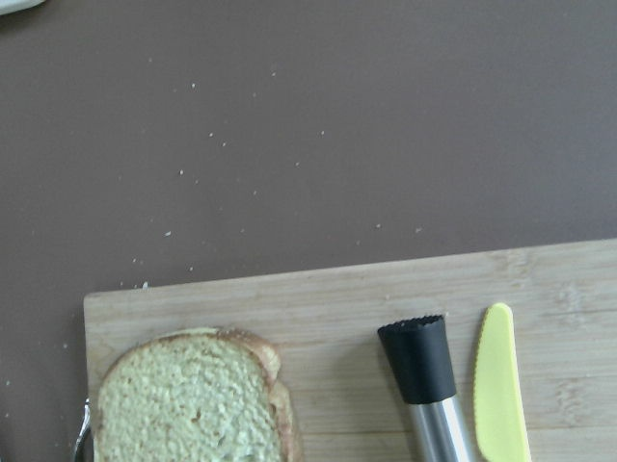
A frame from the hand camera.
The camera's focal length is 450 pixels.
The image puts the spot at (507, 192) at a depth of 245 mm.
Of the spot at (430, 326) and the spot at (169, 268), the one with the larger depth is the spot at (169, 268).
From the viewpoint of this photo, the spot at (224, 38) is 292 mm away.
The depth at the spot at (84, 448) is 280 mm.
